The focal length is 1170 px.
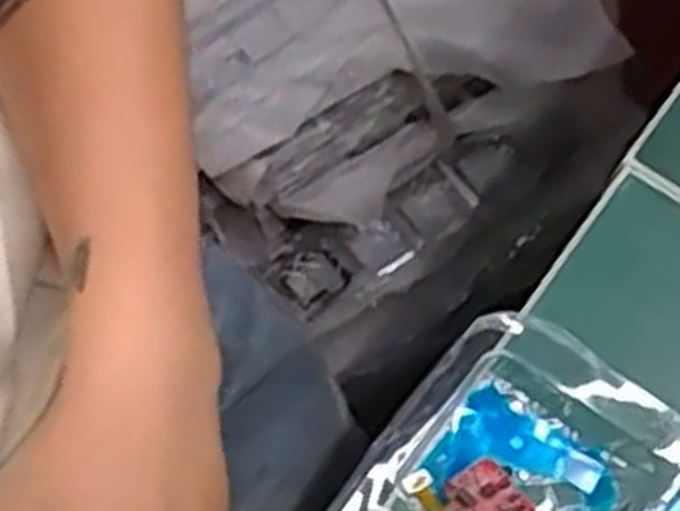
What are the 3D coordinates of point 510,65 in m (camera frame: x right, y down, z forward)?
(0.119, -0.133, 0.855)

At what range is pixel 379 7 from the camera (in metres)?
0.798

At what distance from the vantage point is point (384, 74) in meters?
0.833

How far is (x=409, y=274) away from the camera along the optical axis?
89.0 centimetres

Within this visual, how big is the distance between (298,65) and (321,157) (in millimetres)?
75

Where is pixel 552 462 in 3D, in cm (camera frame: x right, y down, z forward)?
(5.1, 5.0, 28.3)

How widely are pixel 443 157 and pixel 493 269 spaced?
0.139 meters

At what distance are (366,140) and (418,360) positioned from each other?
195 mm

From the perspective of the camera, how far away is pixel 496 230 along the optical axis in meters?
0.984

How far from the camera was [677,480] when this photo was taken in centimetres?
27.8

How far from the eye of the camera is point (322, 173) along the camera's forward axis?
84.9 centimetres

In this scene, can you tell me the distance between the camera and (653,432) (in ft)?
0.909

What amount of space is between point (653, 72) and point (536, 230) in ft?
2.835

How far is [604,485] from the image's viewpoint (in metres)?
0.282

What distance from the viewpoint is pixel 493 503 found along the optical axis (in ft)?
0.886

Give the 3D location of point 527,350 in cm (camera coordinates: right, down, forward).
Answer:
(4.5, 2.3, 28.3)

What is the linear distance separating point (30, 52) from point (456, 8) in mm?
525

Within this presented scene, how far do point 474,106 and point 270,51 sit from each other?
19.4cm
